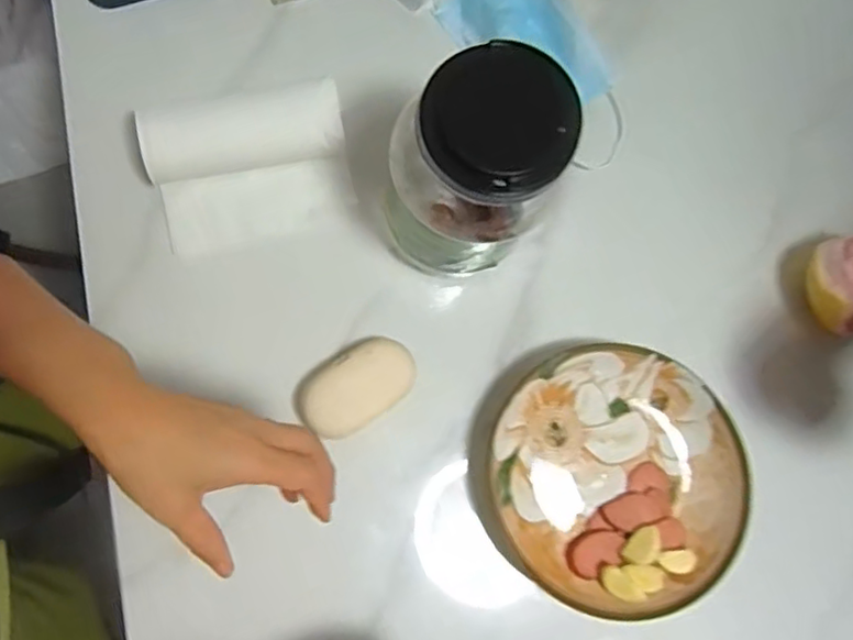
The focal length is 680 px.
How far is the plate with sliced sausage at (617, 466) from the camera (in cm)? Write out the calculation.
Edges: (617, 343), (617, 621)
Actual size ≈ 21.7 cm
Size in the image = 621 - 343 = 278 px
Depth = focal length · actual size / size in the image = 680 · 21.7 / 278 = 53.1 cm
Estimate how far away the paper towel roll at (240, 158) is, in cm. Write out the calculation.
Edges: (144, 172), (345, 137)
Actual size ≈ 16.8 cm
Size in the image = √((345 - 144)² + (172 - 137)²) = 204 px
Depth = focal length · actual size / size in the image = 680 · 16.8 / 204 = 56.0 cm
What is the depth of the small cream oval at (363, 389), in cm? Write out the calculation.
Edges: (303, 423), (407, 349)
Actual size ≈ 10.1 cm
Size in the image = √((407 - 303)² + (423 - 349)²) = 128 px
Depth = focal length · actual size / size in the image = 680 · 10.1 / 128 = 53.7 cm
